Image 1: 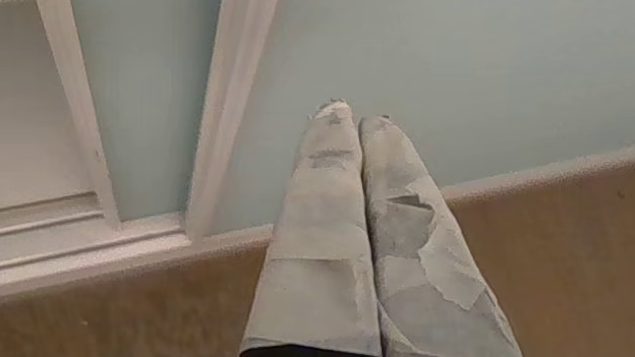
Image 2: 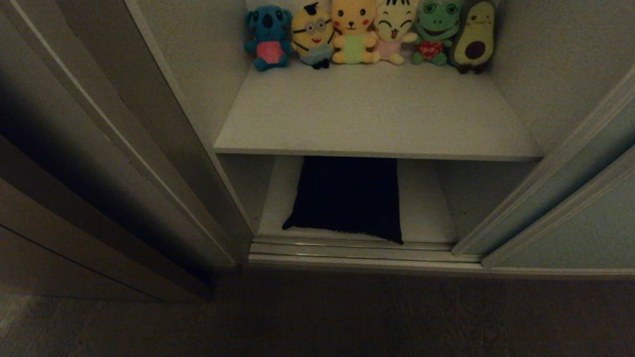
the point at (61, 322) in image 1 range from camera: 85.1 cm
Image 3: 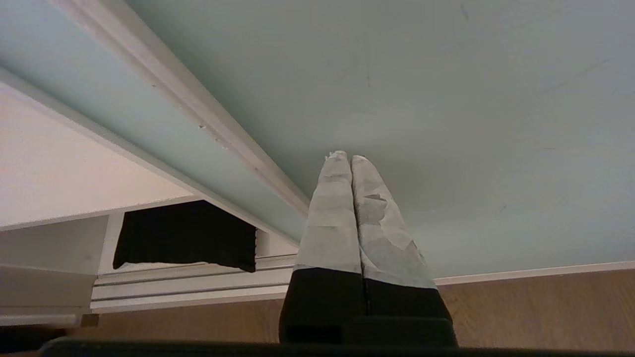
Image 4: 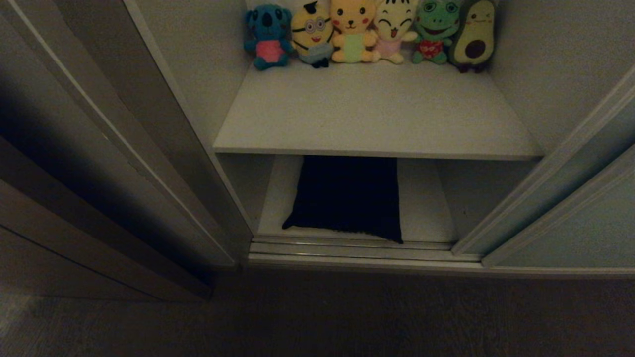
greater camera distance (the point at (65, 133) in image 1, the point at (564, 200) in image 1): the point at (564, 200) in image 1
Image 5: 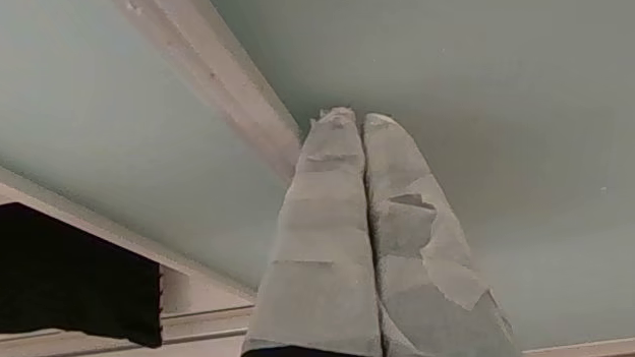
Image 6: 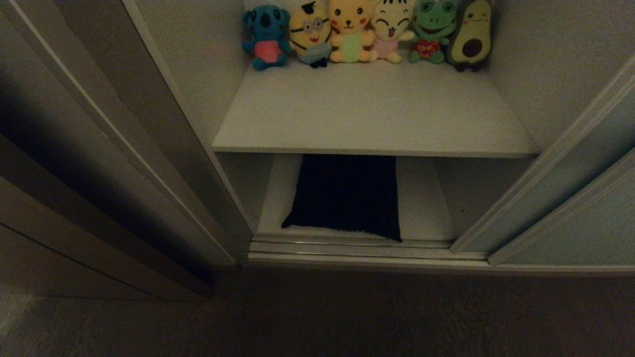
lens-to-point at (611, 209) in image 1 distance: 117.0 cm
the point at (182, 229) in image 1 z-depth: 80.7 cm
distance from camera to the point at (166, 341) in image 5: 82.6 cm
